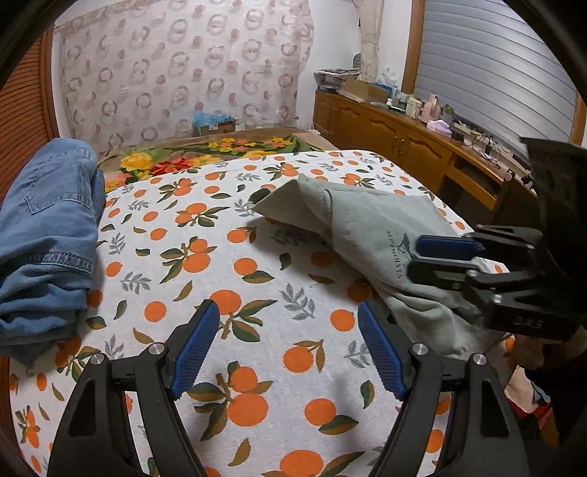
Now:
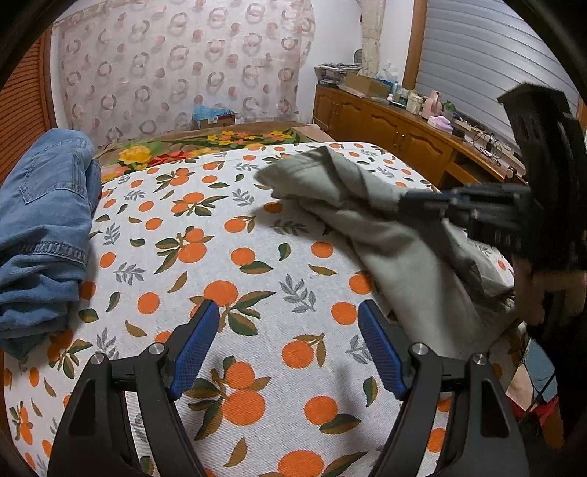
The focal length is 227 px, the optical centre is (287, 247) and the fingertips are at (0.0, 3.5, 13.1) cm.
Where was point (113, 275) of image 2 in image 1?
[119, 284]
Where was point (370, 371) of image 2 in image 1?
[367, 375]
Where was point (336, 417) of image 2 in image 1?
[335, 418]
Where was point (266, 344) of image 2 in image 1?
[268, 350]
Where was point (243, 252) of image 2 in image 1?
[245, 262]
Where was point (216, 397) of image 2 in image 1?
[221, 400]
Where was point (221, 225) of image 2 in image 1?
[223, 236]
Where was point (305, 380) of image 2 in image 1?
[305, 383]
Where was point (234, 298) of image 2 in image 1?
[237, 307]
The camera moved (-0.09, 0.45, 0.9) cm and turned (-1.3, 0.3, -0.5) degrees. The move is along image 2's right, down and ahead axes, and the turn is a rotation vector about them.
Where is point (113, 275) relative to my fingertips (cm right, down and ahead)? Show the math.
Match in image 1: (119, 284)
Lens distortion: too large to triangulate
Depth by eye: about 16.8 cm
Right of the camera: about -16.7 cm
Down from the camera: about 2.7 cm
From the fingertips = (right, down, depth) - fingertips = (-16.7, 2.7, 16.8) - (0.0, 3.5, 13.1) = (-16.7, -0.8, 3.7) cm
If I closed now, would that point be between the fingertips? no
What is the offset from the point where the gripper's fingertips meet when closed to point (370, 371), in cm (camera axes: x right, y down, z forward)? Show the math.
Match in image 1: (367, 375)
Lens distortion: too large to triangulate
Depth by eye: about 13.8 cm
Right of the camera: about 5.9 cm
Down from the camera: about 8.9 cm
From the fingertips = (right, down, depth) - fingertips = (5.9, 8.9, 13.8) - (0.0, 3.5, 13.1) = (5.9, 5.4, 0.7) cm
If I closed now, would that point be between the fingertips? no
